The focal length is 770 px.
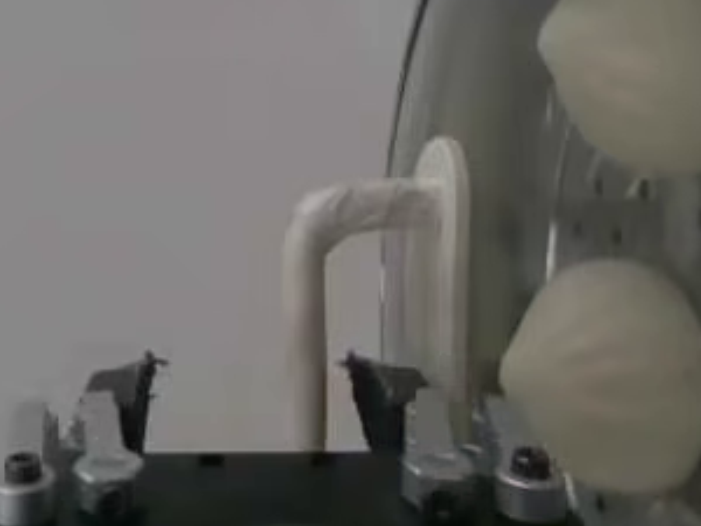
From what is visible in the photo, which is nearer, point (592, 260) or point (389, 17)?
point (592, 260)

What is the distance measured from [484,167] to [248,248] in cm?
22.5

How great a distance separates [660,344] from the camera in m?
0.245

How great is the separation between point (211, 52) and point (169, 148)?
0.071 m

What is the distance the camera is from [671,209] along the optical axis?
266mm

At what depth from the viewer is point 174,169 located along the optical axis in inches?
19.29

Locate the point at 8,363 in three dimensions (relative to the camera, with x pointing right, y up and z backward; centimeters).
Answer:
(-21.5, -6.4, -46.0)

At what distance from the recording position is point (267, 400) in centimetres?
50.7

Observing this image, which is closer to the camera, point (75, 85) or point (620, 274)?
point (620, 274)

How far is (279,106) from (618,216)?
0.274 metres

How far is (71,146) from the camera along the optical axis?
47.2 centimetres

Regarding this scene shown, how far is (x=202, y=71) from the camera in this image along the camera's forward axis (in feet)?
1.623

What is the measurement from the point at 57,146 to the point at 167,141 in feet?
0.234

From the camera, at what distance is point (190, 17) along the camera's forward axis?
1.617ft

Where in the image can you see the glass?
(508, 47)

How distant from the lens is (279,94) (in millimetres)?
508

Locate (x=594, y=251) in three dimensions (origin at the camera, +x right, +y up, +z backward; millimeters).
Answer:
(87, 5, -300)

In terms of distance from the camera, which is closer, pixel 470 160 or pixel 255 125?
pixel 470 160
